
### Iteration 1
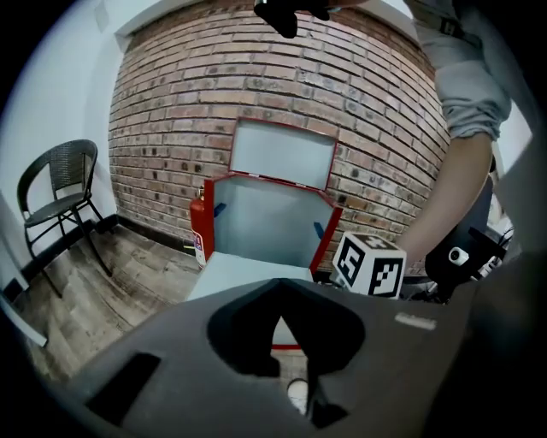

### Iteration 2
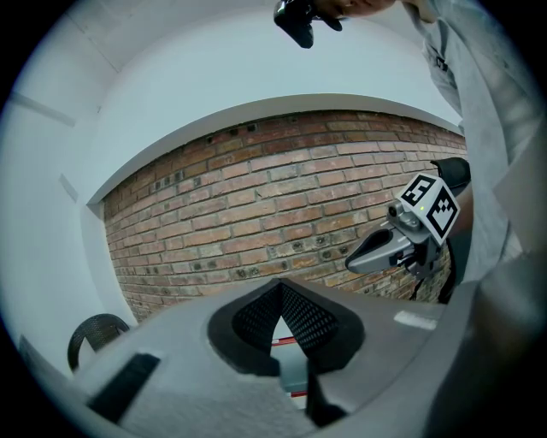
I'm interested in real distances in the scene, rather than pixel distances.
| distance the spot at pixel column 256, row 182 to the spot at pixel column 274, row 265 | 333 millimeters |
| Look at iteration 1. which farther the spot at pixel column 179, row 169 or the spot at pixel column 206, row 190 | the spot at pixel column 179, row 169 |
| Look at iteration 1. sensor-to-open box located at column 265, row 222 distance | 508 millimeters |
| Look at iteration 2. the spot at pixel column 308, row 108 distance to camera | 408 millimeters |
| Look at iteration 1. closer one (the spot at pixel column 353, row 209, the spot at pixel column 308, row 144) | the spot at pixel column 308, row 144 |
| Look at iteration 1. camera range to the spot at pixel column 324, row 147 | 418 millimeters |
